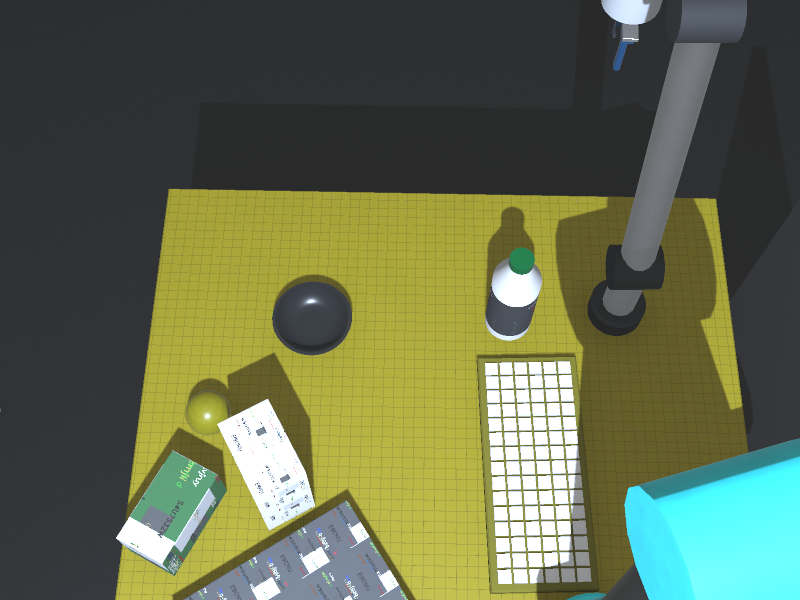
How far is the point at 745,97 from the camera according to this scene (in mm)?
2500

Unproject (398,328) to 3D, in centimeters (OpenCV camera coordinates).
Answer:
(-0.2, 3.8, 140.0)

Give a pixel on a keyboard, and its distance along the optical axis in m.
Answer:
(535, 476), 1.300 m

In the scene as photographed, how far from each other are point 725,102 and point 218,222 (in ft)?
4.92

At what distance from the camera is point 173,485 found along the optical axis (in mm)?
1232

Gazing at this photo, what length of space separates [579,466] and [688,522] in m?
0.67

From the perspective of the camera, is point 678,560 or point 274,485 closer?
point 678,560

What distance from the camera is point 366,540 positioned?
4.084ft

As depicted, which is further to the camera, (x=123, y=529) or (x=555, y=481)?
(x=555, y=481)

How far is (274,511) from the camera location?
1.23 m

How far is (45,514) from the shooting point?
2.06 meters

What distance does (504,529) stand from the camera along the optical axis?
126.9 cm

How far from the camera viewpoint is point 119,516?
6.770ft

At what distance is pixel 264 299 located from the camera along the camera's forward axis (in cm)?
141.8

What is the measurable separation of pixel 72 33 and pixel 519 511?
6.069 feet

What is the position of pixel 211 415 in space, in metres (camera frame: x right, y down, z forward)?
(-0.233, 0.143, 1.292)

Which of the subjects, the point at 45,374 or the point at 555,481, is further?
the point at 45,374

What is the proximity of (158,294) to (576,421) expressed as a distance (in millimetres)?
584
